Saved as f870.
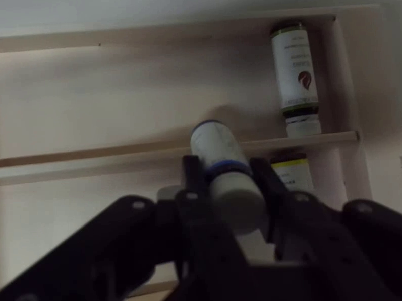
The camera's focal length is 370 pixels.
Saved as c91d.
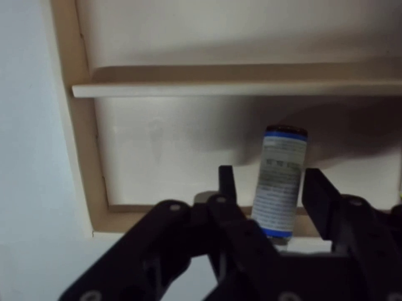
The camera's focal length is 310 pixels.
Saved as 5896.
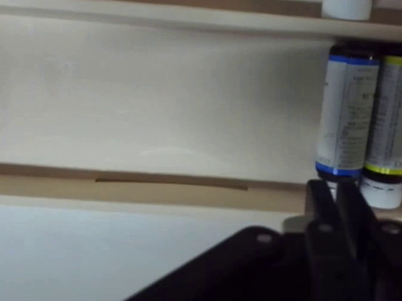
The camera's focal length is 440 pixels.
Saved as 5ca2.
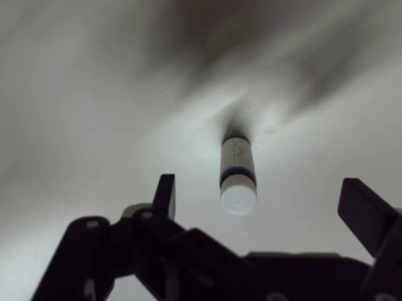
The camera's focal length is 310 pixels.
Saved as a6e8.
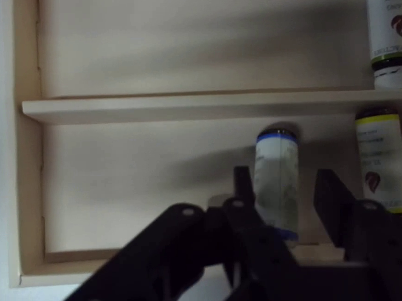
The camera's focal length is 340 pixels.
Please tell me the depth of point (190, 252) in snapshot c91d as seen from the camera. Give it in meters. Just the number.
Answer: 0.119
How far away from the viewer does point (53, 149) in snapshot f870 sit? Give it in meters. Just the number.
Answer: 0.232
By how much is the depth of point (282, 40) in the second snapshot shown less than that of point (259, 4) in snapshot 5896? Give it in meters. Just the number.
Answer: 0.032
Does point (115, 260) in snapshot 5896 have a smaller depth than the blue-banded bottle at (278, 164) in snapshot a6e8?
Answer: no
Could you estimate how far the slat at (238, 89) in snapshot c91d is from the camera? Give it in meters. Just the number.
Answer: 0.157
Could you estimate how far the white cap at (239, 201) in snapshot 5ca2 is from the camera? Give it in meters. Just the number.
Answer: 0.180
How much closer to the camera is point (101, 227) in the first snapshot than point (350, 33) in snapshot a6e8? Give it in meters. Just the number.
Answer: 0.107
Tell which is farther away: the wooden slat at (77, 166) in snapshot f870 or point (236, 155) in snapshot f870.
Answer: wooden slat at (77, 166) in snapshot f870
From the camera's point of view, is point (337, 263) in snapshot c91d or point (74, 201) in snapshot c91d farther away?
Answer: point (74, 201) in snapshot c91d
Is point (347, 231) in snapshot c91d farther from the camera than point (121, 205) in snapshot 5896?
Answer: no
